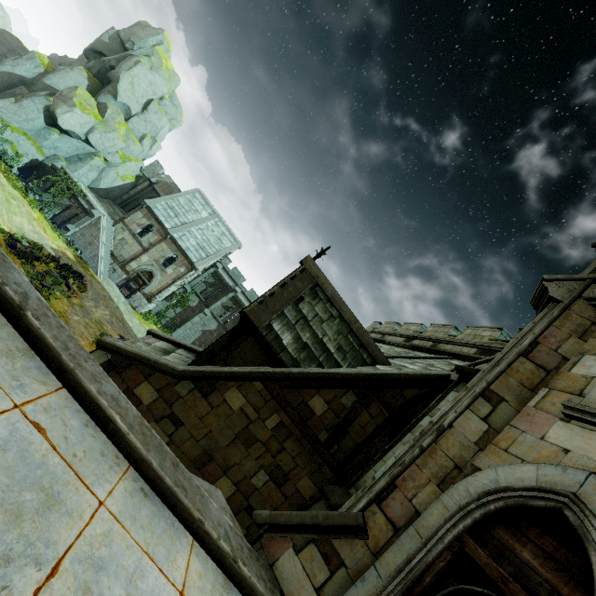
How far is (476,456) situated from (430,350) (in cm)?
1207

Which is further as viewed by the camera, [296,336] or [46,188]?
[46,188]

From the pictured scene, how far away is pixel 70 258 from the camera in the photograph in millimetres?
24828

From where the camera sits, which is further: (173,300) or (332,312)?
(173,300)

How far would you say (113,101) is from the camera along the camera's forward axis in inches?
1235

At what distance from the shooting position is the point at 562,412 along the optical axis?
4.32 meters

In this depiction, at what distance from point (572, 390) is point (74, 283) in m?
26.8

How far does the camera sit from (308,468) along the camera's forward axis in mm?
8695

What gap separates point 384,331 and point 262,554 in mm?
19424

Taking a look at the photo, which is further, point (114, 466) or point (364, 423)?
point (364, 423)

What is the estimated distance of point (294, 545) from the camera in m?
4.71

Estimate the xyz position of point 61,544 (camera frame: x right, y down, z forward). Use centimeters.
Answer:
(-194, 203, 245)

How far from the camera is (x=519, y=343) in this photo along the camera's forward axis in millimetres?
5609

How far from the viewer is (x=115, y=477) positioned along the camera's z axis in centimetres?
348

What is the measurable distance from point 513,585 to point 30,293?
677cm

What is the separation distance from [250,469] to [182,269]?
26.9 metres

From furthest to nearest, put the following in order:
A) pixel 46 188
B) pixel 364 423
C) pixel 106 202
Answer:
1. pixel 106 202
2. pixel 46 188
3. pixel 364 423

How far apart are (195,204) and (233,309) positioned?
522 inches

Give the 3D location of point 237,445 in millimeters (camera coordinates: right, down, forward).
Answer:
(-1680, 4129, 8336)

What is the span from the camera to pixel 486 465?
4492mm

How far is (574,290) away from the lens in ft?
19.0

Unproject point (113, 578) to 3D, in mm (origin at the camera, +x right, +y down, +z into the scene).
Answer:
(-1632, 2479, 2631)

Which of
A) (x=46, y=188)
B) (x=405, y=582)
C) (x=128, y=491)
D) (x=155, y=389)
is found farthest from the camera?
(x=46, y=188)
